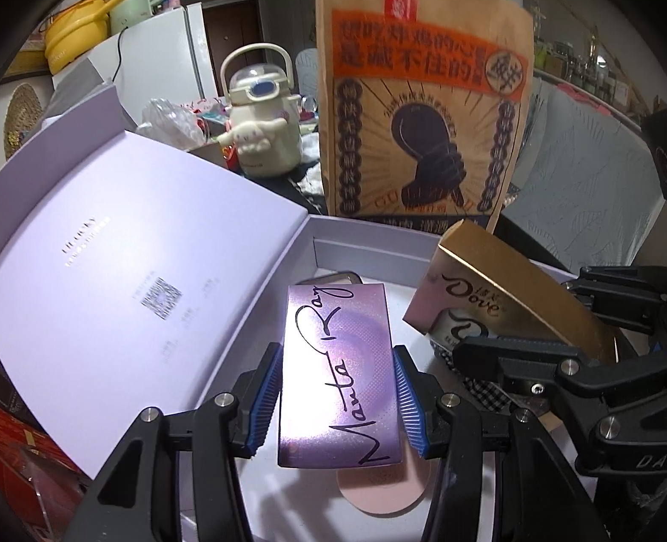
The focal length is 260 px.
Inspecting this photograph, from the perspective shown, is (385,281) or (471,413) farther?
(385,281)

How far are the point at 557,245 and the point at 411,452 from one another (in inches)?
28.21

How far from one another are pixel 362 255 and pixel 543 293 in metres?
0.138

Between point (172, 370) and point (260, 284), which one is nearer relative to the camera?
point (172, 370)

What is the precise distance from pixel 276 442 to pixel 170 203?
17.2 cm

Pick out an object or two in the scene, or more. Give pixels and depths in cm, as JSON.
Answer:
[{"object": "open white gift box", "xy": [357, 249], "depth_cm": 19.7}, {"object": "tall brown paper bag", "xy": [421, 109], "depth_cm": 13.7}, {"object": "cream kettle-shaped bottle", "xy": [264, 122], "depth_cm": 27.3}, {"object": "Dove box", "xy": [484, 292], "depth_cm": 8.0}]

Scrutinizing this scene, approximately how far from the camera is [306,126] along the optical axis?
1.442 ft

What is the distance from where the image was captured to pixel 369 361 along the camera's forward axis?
107 millimetres

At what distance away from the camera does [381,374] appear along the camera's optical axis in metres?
0.104

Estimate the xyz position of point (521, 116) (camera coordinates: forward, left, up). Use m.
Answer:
(0.129, -0.137, 0.116)

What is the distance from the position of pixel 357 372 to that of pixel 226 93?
1.182 ft

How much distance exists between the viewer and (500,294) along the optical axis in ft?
0.249

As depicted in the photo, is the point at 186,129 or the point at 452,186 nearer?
the point at 452,186

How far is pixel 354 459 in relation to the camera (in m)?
0.081

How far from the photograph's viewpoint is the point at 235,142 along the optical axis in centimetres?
28.9

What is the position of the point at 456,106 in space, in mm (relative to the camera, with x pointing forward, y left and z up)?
(133, -80, 109)

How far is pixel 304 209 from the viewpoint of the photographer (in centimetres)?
18.8

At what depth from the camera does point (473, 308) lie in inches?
3.38
